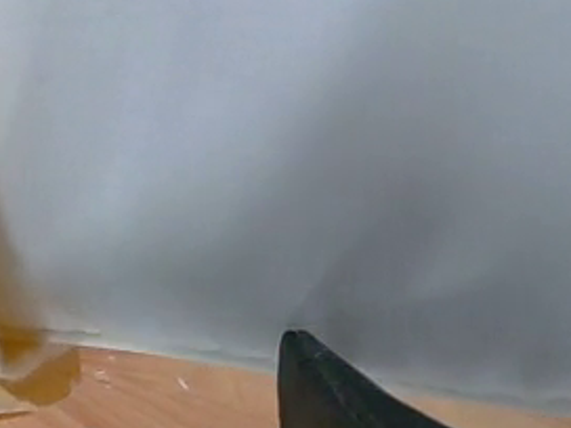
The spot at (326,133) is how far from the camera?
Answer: ~13 centimeters
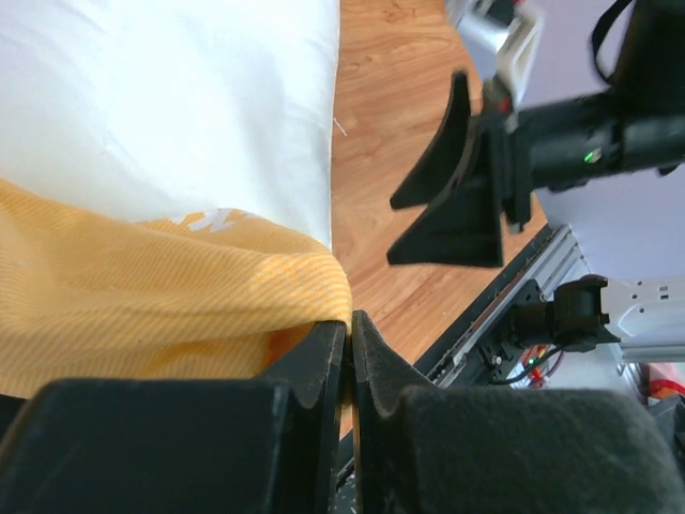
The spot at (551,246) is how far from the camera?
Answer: ~78 centimeters
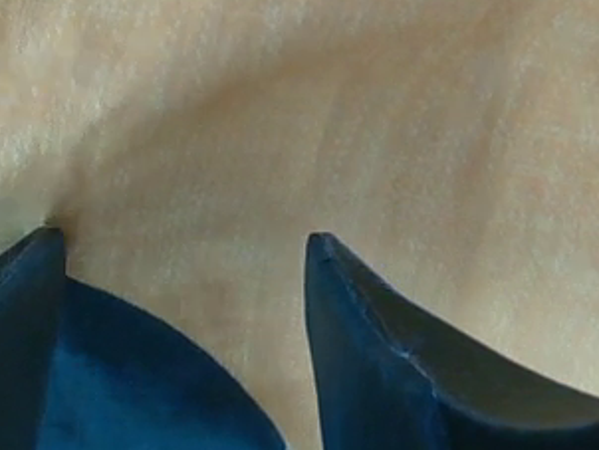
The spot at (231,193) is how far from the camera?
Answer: ~15 centimeters
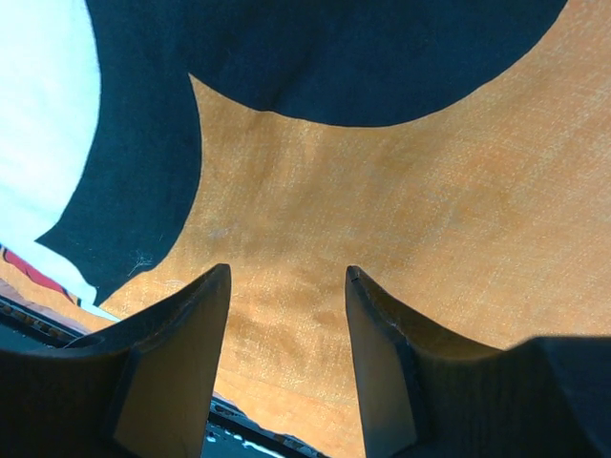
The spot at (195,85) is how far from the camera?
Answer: ~17 centimeters
